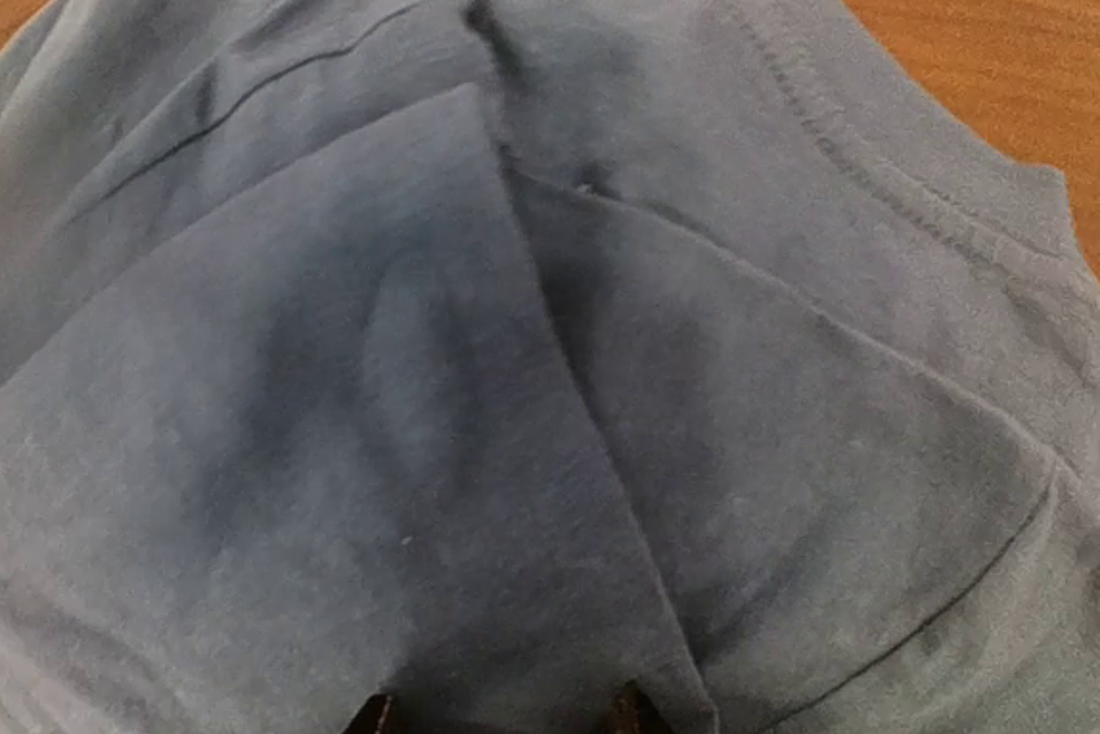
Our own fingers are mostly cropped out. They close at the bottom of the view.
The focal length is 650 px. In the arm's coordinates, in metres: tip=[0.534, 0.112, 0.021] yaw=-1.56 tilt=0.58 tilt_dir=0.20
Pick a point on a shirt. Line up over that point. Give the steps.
Shirt: at (451, 307)
Going straight down, the gripper lands at: (509, 718)
Gap right in the picture: about -0.008 m
Gap up in the picture: about 0.068 m
Picture right, in the arm's axes = (cos(yaw), sin(yaw)) = (cos(-1.56), sin(-1.56)) = (0.011, -1.000)
Picture up, in the arm's axes = (-sin(yaw), cos(yaw)) = (1.000, 0.011)
Move = gap right * picture right + gap up * picture up = -0.008 * (0.011, -1.000) + 0.068 * (1.000, 0.011) = (0.068, 0.009) m
Target = tip + move = (0.534, 0.112) + (0.068, 0.009) = (0.602, 0.121) m
Distance to move = sqrt(0.068^2 + 0.009^2) = 0.069 m
Lined up already (within 0.02 m)? 0.069 >= 0.02, so no
